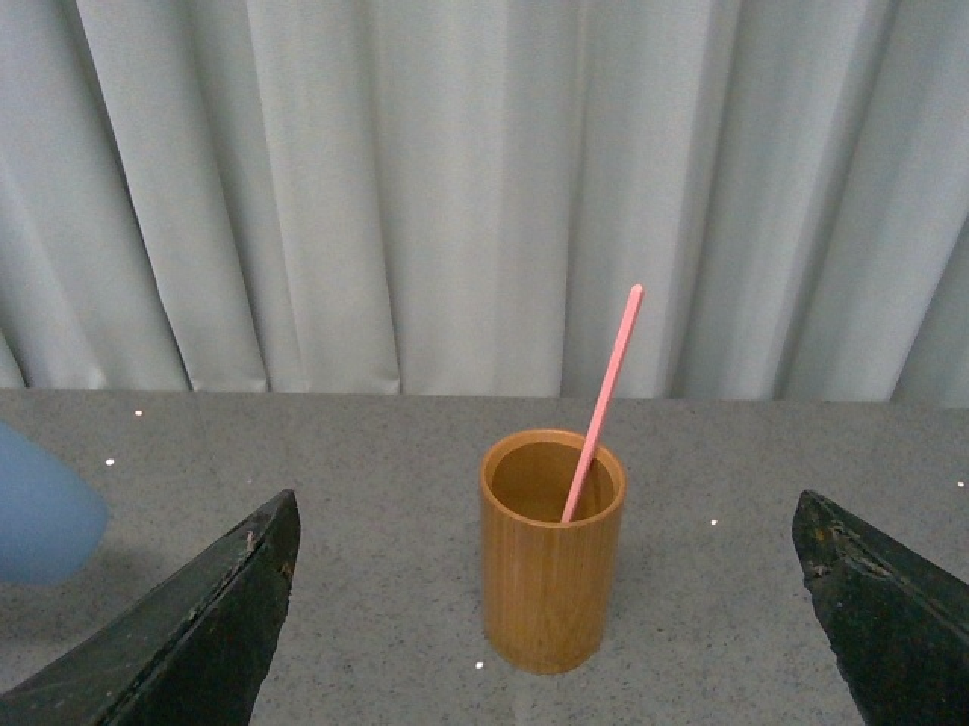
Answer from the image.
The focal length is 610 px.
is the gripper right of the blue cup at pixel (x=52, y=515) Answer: Yes
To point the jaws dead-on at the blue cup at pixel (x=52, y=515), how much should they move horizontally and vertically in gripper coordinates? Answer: Left by 233 millimeters, down by 150 millimeters
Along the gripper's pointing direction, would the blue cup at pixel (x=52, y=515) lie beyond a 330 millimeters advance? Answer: No
